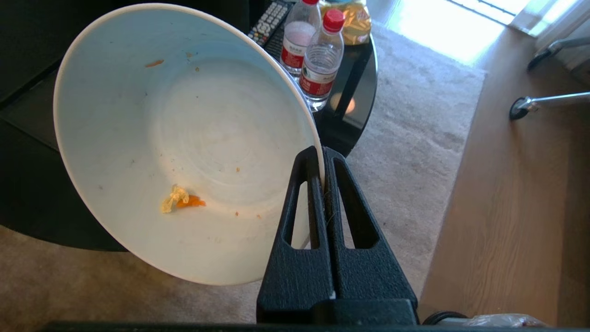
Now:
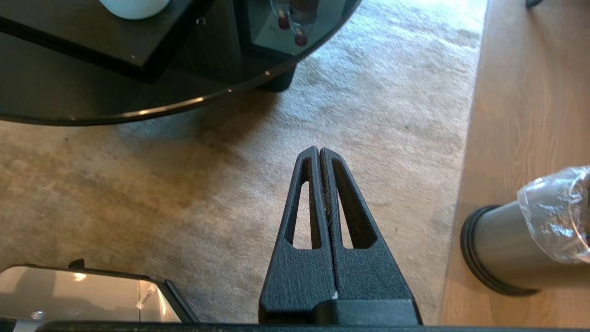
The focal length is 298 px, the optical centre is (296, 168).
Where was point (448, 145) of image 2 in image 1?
[419, 246]
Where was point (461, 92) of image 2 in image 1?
[438, 195]
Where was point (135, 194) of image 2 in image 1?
[129, 256]
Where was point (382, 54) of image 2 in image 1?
[374, 147]
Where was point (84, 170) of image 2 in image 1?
hidden
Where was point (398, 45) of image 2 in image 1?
[389, 140]
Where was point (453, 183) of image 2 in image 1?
[418, 284]
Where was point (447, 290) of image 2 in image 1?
out of view
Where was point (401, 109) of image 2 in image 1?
[382, 205]
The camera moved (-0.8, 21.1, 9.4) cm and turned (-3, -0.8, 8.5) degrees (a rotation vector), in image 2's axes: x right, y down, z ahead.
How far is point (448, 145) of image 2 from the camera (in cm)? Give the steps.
Match in image 1: (419, 246)
Lens distortion: small
Corrected for the turn = (419, 246) rotated by (3, 0.8, -8.5) degrees = (432, 211)
Shift in y = 211 - 145 = 66 px
Pixels from centre = 211 - 168 = 43 px
Depth = (focal length × move down - pixels from centre × move ahead) / shift = (298 × 21.1 - 43 × 9.4) / 66 = (6287.8 - 404.2) / 66 = 5883.6 / 66 = 89.1 cm
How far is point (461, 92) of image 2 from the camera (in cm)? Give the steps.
Match in image 1: (438, 195)
Lens distortion: small
Corrected for the turn = (438, 195) rotated by (3, 0.8, -8.5) degrees = (444, 158)
Shift in y = 158 - 92 = 66 px
Pixels from centre = 158 - 168 = -10 px
Depth = (focal length × move down - pixels from centre × move ahead) / shift = (298 × 21.1 - (-10) × 9.4) / 66 = (6287.8 - (-94)) / 66 = 6381.8 / 66 = 96.7 cm
